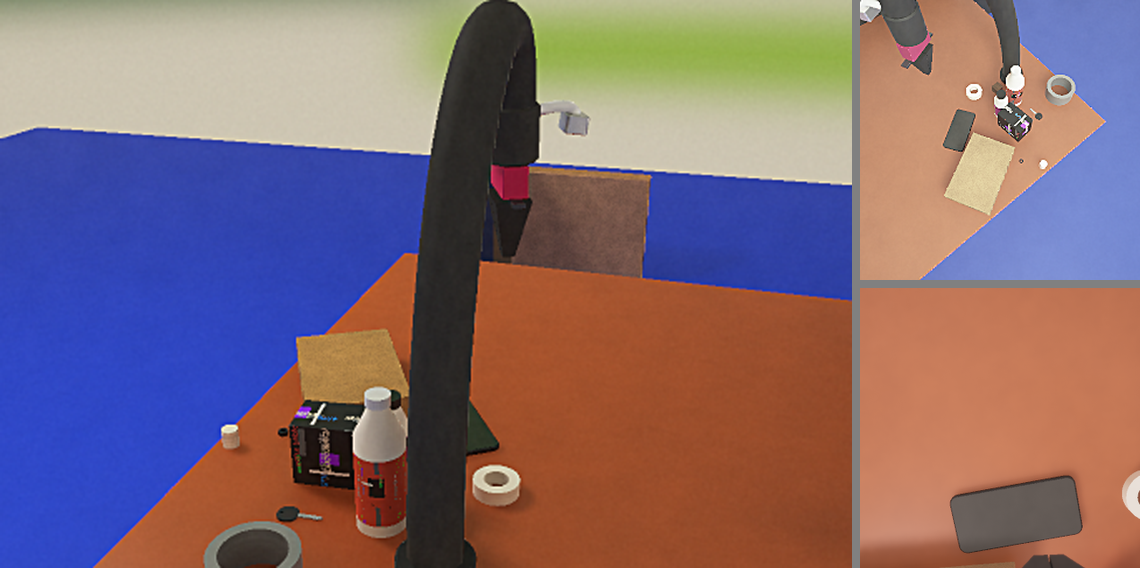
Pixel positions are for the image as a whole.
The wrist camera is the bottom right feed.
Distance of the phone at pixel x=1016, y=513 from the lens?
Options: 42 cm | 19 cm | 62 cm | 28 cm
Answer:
42 cm
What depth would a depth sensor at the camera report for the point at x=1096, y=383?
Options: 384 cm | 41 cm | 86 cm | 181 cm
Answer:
41 cm
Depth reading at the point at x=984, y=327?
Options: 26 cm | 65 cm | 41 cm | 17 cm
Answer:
41 cm
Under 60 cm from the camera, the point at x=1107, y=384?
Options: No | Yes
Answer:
Yes
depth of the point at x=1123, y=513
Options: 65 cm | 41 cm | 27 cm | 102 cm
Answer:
41 cm
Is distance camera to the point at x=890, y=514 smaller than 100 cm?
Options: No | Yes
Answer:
Yes
